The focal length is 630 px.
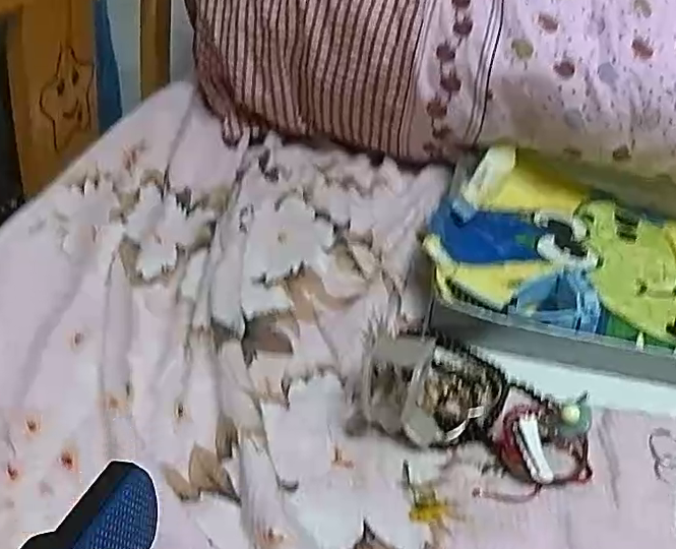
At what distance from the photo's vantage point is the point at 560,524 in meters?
0.289

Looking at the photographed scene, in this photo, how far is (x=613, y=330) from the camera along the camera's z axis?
424mm

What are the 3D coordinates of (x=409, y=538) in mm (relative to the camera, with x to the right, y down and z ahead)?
(32, 128, 283)

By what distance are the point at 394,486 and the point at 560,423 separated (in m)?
0.106

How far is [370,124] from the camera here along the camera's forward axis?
562 millimetres

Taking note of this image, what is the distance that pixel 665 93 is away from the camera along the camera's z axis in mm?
456

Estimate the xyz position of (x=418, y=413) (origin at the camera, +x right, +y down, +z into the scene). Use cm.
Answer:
(4.4, 7.7, 34.0)

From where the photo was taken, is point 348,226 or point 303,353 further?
point 348,226

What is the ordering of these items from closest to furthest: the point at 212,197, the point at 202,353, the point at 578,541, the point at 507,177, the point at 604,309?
the point at 578,541, the point at 202,353, the point at 604,309, the point at 212,197, the point at 507,177

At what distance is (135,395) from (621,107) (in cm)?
42.9

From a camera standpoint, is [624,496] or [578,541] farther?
[624,496]

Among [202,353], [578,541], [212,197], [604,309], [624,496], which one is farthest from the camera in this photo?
[212,197]

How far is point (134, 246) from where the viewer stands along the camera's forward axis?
428 mm

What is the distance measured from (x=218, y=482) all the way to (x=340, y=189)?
0.316 m

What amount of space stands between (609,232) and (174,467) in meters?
0.423

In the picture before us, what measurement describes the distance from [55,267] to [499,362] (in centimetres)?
30.0

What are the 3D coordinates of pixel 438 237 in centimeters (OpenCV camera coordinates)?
(7.0, -2.6, 43.2)

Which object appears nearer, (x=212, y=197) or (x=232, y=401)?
(x=232, y=401)

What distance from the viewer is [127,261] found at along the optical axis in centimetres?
41.4

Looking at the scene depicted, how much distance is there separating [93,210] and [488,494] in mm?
333

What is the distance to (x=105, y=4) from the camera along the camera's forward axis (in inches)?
47.92

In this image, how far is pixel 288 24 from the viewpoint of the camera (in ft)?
1.721

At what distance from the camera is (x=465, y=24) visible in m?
0.490
